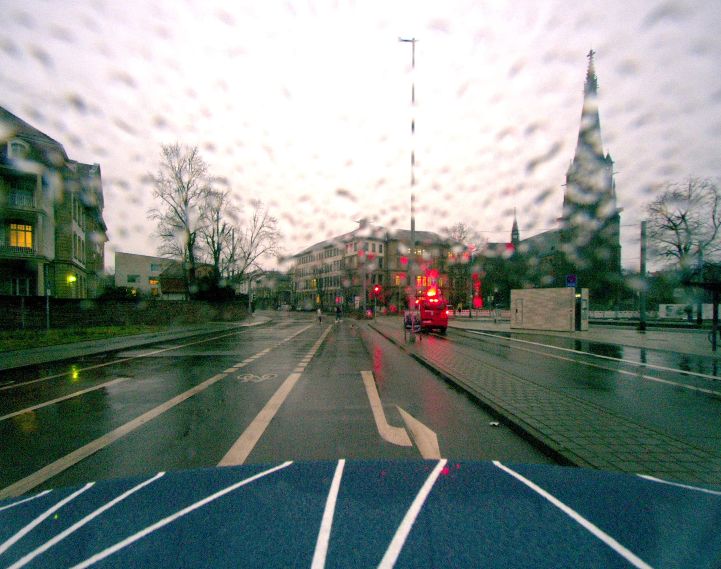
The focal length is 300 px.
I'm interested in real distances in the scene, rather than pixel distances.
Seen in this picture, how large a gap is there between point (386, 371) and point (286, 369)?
2723mm

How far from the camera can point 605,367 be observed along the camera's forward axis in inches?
342

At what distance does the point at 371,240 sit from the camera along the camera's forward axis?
265ft

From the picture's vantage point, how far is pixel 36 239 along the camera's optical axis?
28.6 meters

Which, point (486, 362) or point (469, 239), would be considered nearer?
point (486, 362)

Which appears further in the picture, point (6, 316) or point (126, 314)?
point (126, 314)

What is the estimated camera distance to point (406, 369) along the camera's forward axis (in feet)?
25.8

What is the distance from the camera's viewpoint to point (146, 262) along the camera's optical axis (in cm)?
7596

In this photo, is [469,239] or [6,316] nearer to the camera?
[6,316]

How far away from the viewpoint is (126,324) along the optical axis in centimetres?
1939

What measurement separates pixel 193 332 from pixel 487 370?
1885 cm

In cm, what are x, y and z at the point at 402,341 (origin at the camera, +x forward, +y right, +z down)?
(1305, 182, 248)

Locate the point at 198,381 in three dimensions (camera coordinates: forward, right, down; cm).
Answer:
(689, -393, 234)

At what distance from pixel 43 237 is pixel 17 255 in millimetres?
2506

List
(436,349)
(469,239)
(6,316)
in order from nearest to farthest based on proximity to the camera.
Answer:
(436,349)
(6,316)
(469,239)

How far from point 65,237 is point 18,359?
29.4 m

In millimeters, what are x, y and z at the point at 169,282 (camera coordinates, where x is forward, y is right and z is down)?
(59702, -39430, -327)

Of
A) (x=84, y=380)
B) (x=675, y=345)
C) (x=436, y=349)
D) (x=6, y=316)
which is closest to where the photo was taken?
(x=84, y=380)

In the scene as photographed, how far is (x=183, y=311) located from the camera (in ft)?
92.5

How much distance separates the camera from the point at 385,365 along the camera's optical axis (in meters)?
8.44

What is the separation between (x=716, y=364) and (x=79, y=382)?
17.5 m

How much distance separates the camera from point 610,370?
8313mm

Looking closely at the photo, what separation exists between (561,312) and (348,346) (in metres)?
14.7
